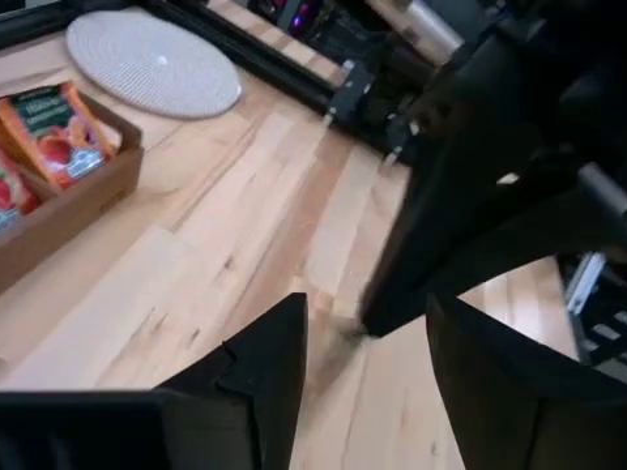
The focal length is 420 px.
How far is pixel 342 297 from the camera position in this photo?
411 mm

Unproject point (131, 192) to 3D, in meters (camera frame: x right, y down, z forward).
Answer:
(-0.161, -0.037, 0.380)

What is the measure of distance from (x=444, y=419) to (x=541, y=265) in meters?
0.354

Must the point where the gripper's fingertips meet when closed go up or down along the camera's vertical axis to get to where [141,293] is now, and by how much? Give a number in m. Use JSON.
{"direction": "down", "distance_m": 0.024}

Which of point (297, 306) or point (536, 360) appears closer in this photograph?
point (536, 360)

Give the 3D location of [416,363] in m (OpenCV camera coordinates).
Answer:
(0.097, 0.122, 0.395)

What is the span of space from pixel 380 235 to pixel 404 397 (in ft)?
0.635

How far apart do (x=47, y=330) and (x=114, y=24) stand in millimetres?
412

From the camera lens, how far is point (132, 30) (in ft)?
1.768

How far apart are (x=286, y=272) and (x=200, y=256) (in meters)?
0.080

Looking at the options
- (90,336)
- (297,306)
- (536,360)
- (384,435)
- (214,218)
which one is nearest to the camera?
(536,360)

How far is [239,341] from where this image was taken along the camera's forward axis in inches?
3.06

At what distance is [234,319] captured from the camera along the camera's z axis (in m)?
0.345

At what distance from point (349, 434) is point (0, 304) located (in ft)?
0.846

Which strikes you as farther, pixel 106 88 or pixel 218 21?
pixel 218 21

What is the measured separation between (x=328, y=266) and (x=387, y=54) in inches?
11.56

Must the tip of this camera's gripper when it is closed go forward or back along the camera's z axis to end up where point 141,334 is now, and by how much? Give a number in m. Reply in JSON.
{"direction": "forward", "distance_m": 0.198}

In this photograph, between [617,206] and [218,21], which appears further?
[218,21]

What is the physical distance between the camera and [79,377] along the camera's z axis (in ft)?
0.893

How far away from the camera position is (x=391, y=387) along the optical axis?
366mm

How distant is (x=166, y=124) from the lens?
1.523ft

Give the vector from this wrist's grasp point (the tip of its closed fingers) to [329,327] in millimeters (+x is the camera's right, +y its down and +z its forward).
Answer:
(0, 63, 272)

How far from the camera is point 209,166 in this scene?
0.450 metres

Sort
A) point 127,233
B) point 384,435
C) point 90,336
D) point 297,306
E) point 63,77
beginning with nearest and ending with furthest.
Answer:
point 297,306
point 90,336
point 384,435
point 127,233
point 63,77

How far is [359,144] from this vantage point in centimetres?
61.3

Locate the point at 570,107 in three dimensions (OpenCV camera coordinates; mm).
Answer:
(65, -32, 104)

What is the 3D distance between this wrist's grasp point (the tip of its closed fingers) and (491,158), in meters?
0.053
